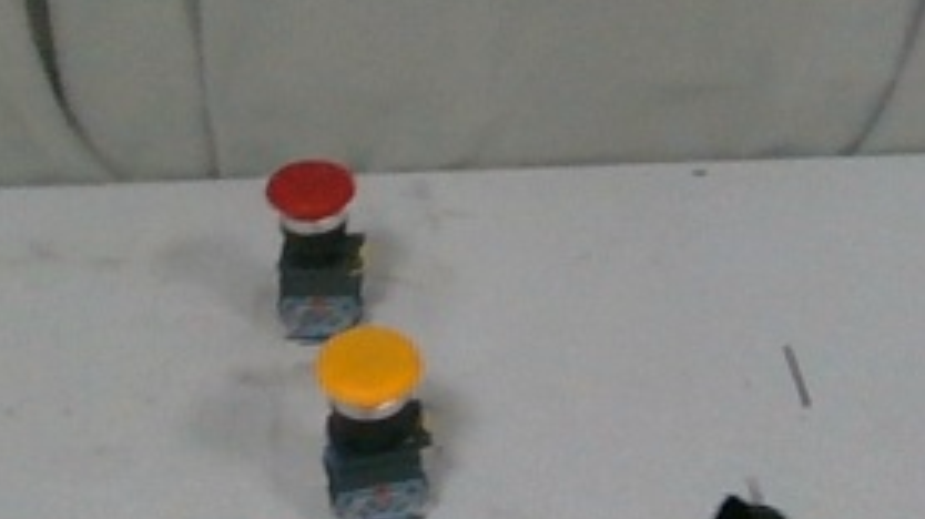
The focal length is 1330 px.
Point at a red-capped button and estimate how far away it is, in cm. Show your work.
Location: (314, 191)
Endpoints: (267, 192), (354, 192)
Apparent size = 354 - 267 = 87 px
Real size ≈ 3.7 cm
Distance from the camera = focal length * real size / apparent size = 1330 * 3.7 / 87 = 56.6 cm
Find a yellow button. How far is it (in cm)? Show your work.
Location: (367, 367)
Endpoints: (328, 391), (414, 348)
Apparent size = sqrt((414 - 328)^2 + (391 - 348)^2) = 96 px
Real size ≈ 3.5 cm
Distance from the camera = focal length * real size / apparent size = 1330 * 3.5 / 96 = 48.5 cm
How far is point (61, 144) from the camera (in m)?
0.670
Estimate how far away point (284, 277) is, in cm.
57.4
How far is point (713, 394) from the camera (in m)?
0.559
